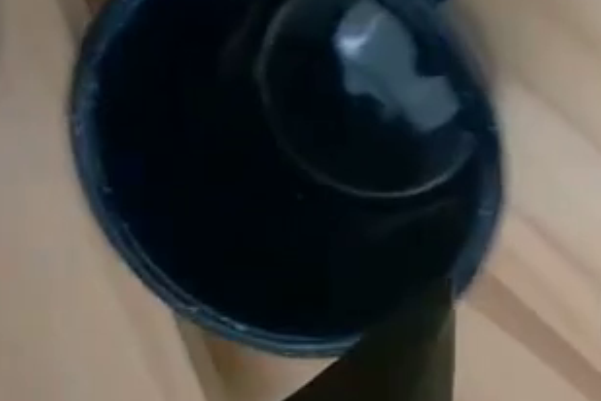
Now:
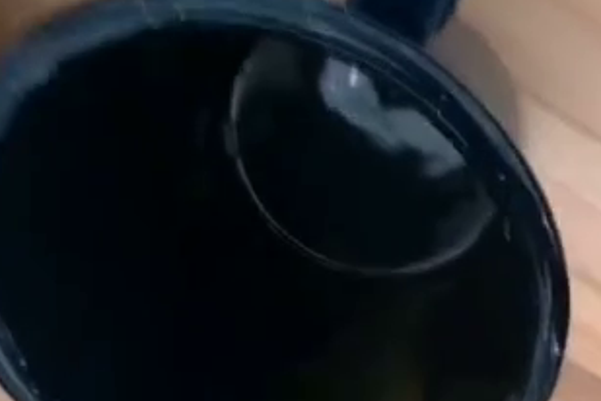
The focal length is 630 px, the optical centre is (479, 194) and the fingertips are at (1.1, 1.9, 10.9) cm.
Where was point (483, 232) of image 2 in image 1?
[454, 174]
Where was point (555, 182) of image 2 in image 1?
[518, 143]
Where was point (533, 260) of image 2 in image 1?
[482, 186]
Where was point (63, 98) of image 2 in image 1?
[168, 9]
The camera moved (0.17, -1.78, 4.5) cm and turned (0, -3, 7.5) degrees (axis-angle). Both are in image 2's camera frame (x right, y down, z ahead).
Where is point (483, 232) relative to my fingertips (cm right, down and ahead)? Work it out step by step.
In image 1: (454, 174)
Lens distortion: small
With the camera's turn undone = (454, 174) rotated by (0, 3, -7.5) degrees = (485, 175)
Disparity in y = 175 - 232 = -57 px
Pixels from centre = 175 - 194 = -19 px
Depth = (focal length * move down - pixels from centre * move ahead) / disparity = (630 * (-1.78) - (-19) * 4.5) / (-57) = (-1121.4 - (-85.5)) / (-57) = -1035.9 / (-57) = 18.2 cm
Right of the camera = (x - centre x) * depth / focal length = (483 - 479) * 18.2 / 630 = 0.1 cm
Down from the camera = (y - centre y) * depth / focal length = (232 - 194) * 18.2 / 630 = 1.1 cm
From the fingertips = (right, down, depth) - fingertips = (0.1, 1.1, 18.2) - (1.1, 1.9, 10.9) = (-1.0, -0.8, 7.3) cm
Between the fingers? no
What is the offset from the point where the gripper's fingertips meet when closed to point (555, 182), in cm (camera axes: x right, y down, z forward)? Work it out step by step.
In image 1: (518, 143)
Lens distortion: small
With the camera's turn undone = (518, 143) rotated by (0, 3, -7.5) degrees = (544, 136)
Disparity in y = 136 - 182 = -46 px
Pixels from centre = 136 - 194 = -58 px
Depth = (focal length * move down - pixels from centre * move ahead) / disparity = (630 * (-1.78) - (-58) * 4.5) / (-46) = (-1121.4 - (-261)) / (-46) = -860.4 / (-46) = 18.7 cm
Right of the camera = (x - centre x) * depth / focal length = (555 - 479) * 18.7 / 630 = 2.3 cm
Down from the camera = (y - centre y) * depth / focal length = (182 - 194) * 18.7 / 630 = -0.4 cm
From the fingertips = (right, down, depth) - fingertips = (2.3, -0.4, 18.7) - (1.1, 1.9, 10.9) = (1.2, -2.3, 7.8) cm
Between the fingers? no
